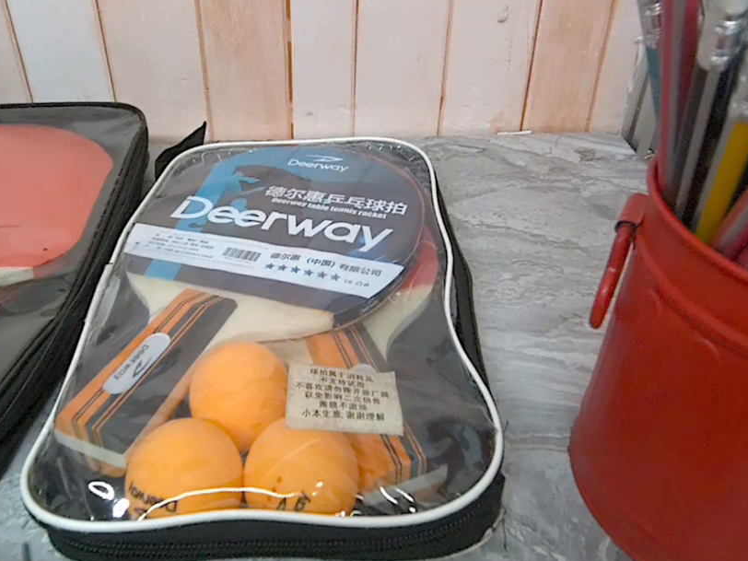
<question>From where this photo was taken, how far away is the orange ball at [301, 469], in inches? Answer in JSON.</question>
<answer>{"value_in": 8.2}</answer>
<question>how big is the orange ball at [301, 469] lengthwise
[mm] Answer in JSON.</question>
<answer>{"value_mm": 39}</answer>
